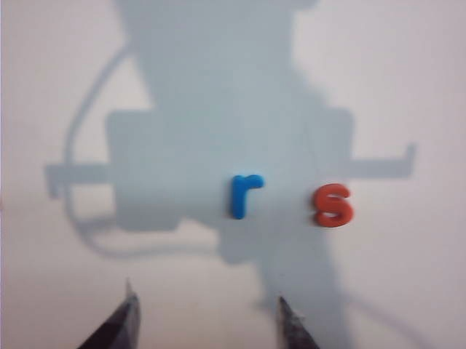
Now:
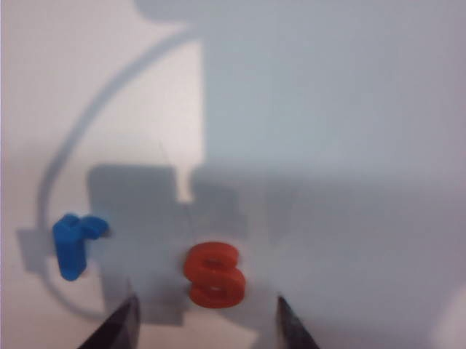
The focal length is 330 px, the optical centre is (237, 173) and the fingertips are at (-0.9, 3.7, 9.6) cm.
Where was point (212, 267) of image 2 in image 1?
[332, 199]
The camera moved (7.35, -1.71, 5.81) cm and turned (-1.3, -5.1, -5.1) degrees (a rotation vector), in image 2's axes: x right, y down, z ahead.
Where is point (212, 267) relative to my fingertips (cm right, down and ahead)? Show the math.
In image 1: (332, 199)
Lens distortion: small
Without the rotation = (332, 199) rotated by (1.3, 5.1, 5.1) degrees = (362, 202)
Parallax in x = 362 − 212 = 150 px
Pixels from centre = 362 − 237 = 125 px
Depth = (focal length × move right − pixels from centre × move ahead) / parallax = (330 × 7.35 − 125 × 5.81) / 150 = (2425.5 − 726.25) / 150 = 1699.25 / 150 = 11.3 cm
Right of the camera = (x − centre x) × depth / focal length = (212 − 237) × 11.3 / 330 = -0.9 cm
Down from the camera = (y − centre y) × depth / focal length = (267 − 173) × 11.3 / 330 = 3.2 cm
From the fingertips = (right, down, depth) − fingertips = (-0.9, 3.2, 11.3) − (-0.9, 3.7, 9.6) = (0.0, -0.5, 1.7) cm
Between the fingers? no
